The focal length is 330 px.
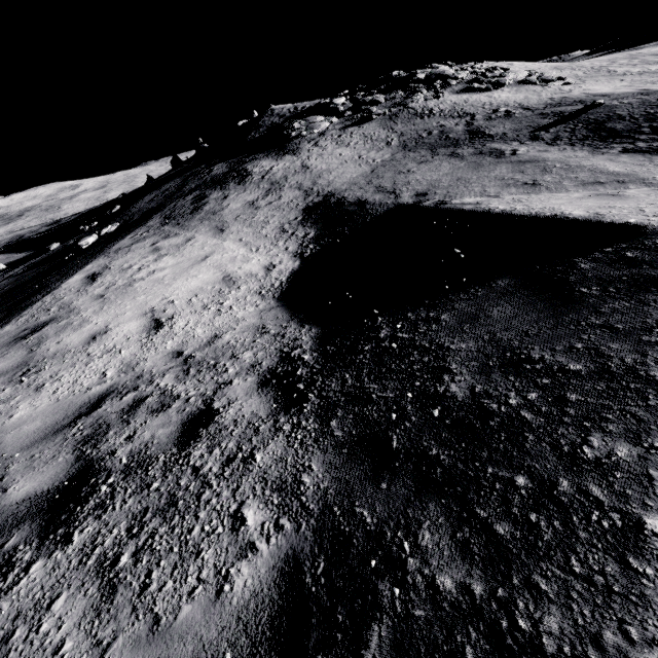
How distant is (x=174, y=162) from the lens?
7888cm

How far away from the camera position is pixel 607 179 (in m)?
7.17

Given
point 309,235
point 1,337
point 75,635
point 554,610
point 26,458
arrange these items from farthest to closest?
point 309,235, point 1,337, point 26,458, point 75,635, point 554,610

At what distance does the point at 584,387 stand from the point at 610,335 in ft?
2.20

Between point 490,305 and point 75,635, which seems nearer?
point 75,635

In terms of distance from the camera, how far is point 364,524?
6.76ft

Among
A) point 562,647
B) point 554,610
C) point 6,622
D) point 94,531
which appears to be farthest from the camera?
point 94,531

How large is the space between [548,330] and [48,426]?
572 centimetres

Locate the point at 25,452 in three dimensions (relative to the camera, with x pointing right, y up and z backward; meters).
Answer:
(-3.37, -1.37, -3.65)

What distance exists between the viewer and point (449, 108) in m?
18.8

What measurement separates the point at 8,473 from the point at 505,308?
18.0 ft

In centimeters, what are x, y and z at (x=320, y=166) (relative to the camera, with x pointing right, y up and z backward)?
(-42, 774, -1562)

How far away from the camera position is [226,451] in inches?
119

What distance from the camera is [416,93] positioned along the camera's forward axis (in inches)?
858

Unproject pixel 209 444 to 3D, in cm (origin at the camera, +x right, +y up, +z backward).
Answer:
(-115, -111, -316)

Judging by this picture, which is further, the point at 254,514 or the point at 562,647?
the point at 254,514

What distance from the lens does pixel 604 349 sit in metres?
2.54

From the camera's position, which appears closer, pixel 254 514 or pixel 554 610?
pixel 554 610

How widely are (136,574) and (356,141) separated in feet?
65.2

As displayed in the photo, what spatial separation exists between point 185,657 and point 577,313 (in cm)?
379

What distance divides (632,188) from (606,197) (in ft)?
4.16

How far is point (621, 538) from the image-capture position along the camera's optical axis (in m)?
1.51

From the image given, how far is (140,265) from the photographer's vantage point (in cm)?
950
